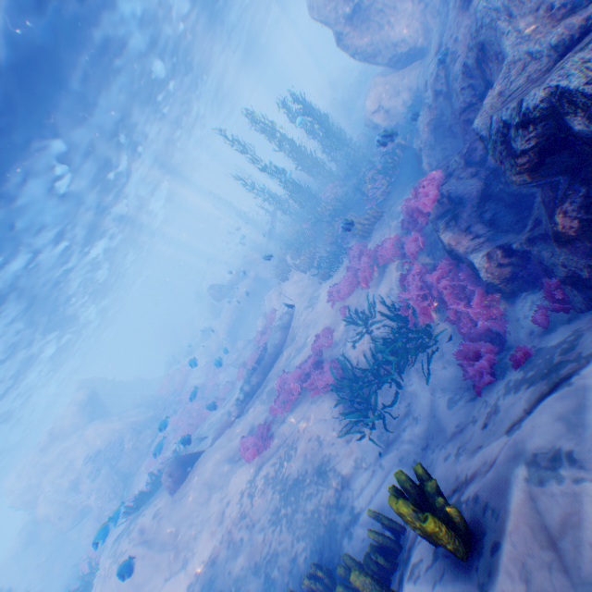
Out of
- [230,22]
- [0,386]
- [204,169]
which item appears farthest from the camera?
[204,169]

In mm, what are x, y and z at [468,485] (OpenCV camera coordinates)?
(1986, 2178, 3408)

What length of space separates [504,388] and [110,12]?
1613 cm

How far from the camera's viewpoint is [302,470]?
8906 millimetres

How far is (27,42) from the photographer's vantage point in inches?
321

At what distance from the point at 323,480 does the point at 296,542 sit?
152 cm

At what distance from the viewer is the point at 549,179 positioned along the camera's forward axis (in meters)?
3.98

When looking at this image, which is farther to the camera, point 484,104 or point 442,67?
point 442,67

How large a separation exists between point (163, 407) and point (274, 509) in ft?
58.1

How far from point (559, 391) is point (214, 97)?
120ft

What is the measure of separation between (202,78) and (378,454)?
28.4 meters

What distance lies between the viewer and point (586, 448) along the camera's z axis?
2.29 meters

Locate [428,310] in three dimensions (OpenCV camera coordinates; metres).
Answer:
(3.69, 0.40, 8.23)

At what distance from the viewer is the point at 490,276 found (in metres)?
6.04

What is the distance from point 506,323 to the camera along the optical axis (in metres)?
6.25

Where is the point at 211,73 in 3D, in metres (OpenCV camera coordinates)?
(-7.18, -18.86, 25.09)

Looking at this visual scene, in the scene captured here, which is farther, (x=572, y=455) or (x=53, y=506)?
(x=53, y=506)

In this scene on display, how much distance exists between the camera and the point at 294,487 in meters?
8.66

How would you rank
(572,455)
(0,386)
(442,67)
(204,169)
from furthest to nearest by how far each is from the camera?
(204,169) > (0,386) > (442,67) > (572,455)

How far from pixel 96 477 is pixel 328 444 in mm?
22033

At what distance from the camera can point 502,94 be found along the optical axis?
4.77 metres

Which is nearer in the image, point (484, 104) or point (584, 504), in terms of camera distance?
point (584, 504)

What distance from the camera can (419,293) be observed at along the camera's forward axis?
8.38 m
